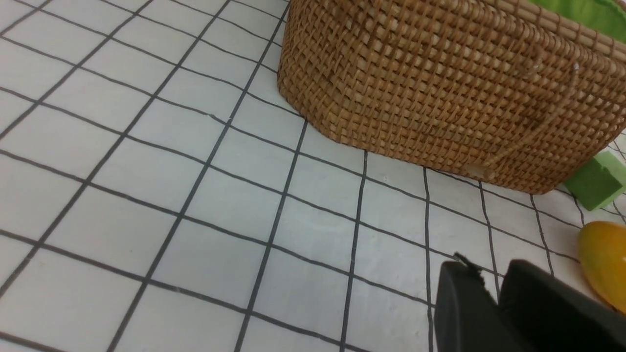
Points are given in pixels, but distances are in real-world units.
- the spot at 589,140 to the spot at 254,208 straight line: 238 mm
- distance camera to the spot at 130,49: 297 mm
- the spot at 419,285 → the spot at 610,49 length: 180 mm
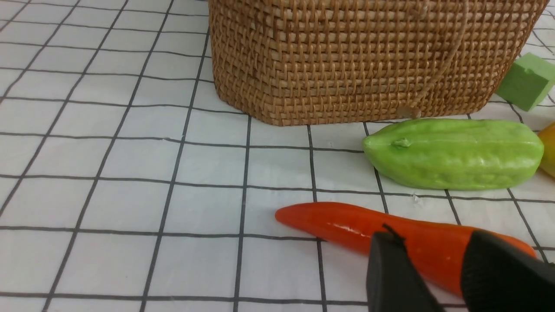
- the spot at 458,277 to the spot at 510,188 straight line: 119 mm
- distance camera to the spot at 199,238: 231 mm
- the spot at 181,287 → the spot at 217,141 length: 115 mm
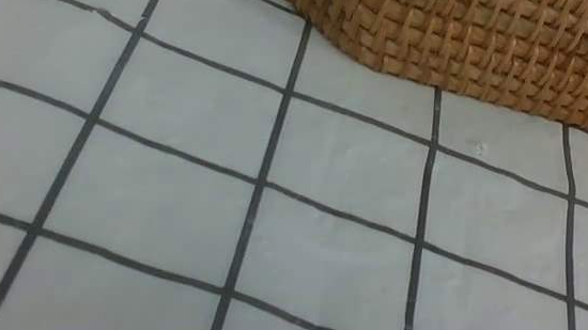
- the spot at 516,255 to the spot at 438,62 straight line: 68 mm
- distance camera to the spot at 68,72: 265 mm
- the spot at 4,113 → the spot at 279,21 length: 97 mm
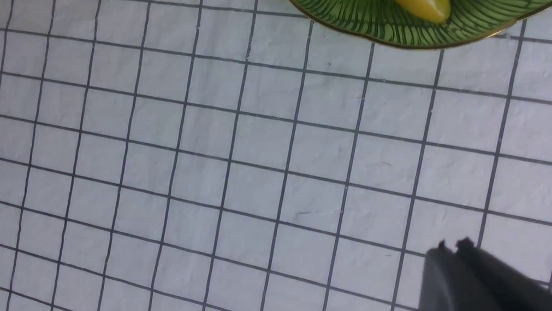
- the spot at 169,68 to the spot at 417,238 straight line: 238 mm
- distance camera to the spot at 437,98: 366 mm
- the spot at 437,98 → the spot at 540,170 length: 84 mm
